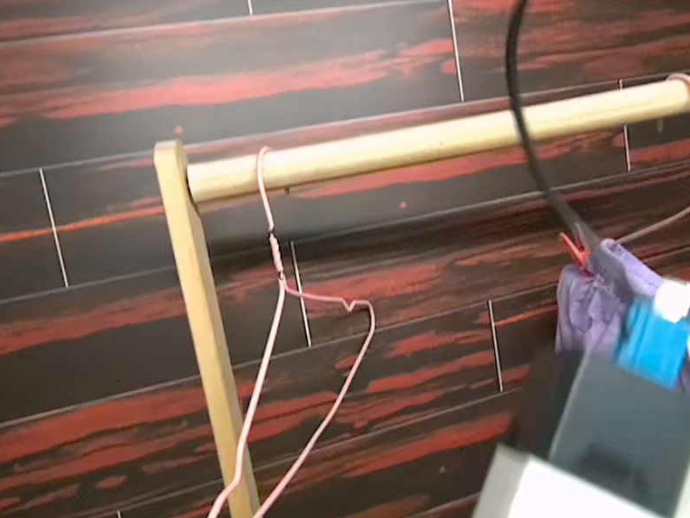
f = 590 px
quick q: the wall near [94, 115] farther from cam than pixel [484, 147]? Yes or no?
yes
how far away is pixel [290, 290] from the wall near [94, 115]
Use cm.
25.0 centimetres
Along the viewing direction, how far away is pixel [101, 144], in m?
0.581 metres
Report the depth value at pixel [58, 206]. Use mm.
576 millimetres
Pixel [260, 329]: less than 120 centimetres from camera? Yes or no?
yes
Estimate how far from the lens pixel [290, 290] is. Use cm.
63.9 centimetres
